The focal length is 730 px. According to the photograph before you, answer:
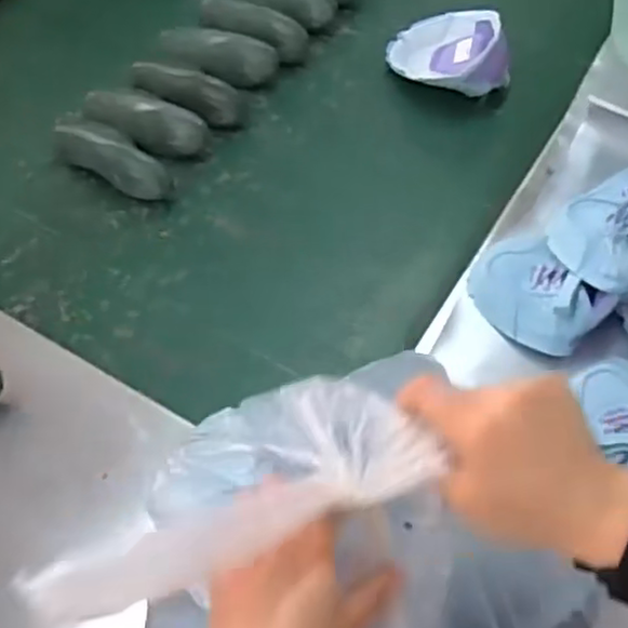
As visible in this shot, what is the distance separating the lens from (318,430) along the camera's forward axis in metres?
0.422

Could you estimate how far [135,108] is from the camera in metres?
0.930

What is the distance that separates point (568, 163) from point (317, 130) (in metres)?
0.322

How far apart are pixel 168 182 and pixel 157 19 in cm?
33.4

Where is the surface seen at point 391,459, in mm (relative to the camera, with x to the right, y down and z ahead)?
(42, 77, 380)

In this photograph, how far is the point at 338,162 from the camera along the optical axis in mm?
937

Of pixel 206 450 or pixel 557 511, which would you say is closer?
pixel 557 511

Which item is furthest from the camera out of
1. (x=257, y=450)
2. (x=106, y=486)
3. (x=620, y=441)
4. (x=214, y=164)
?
(x=214, y=164)

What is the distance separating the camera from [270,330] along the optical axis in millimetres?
818

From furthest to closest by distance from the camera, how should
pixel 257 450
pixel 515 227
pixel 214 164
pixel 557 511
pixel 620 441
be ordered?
1. pixel 214 164
2. pixel 515 227
3. pixel 620 441
4. pixel 257 450
5. pixel 557 511

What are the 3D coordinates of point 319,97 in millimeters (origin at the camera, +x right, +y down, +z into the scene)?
(13, -284, 984)

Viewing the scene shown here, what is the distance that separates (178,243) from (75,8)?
45.6cm

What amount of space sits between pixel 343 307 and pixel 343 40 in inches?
16.79

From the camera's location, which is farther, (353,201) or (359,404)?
(353,201)

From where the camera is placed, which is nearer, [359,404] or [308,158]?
[359,404]

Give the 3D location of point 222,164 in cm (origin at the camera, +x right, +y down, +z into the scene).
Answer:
(-10.8, -18.4, 93.7)

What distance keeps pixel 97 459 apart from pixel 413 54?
65.9 centimetres

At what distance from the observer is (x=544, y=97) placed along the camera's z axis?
0.989 meters

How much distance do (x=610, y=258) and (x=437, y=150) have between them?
321 millimetres

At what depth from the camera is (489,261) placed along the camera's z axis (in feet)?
2.592

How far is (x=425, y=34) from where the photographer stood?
3.300 feet

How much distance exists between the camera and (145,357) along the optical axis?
2.564ft

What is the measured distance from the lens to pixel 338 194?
916 mm
